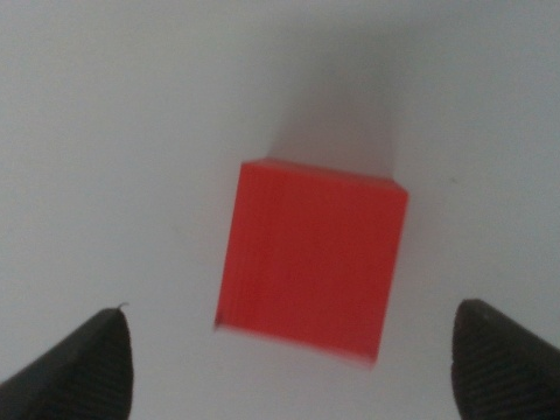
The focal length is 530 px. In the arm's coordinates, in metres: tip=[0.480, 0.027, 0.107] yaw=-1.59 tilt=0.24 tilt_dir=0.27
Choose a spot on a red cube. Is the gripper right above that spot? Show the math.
Red cube: pixel (317, 216)
Spot straight below the gripper: (296, 296)
Error right in the picture ≈ 0.008 m
Error up in the picture ≈ 0.024 m
Picture right, in the arm's axes = (cos(yaw), sin(yaw)) = (cos(-1.59), sin(-1.59)) = (-0.019, -1.000)
Picture up, in the arm's axes = (-sin(yaw), cos(yaw)) = (1.000, -0.019)
Move = error right · picture right + error up · picture up = 0.008 · (-0.019, -1.000) + 0.024 · (1.000, -0.019) = (0.024, -0.008) m
Target = tip + move = (0.480, 0.027) + (0.024, -0.008) = (0.504, 0.019) m
Distance to move = √(0.024² + (-0.008)²) = 0.025 m
Lined up (within 0.02 m)? 0.025 ≥ 0.02, so no
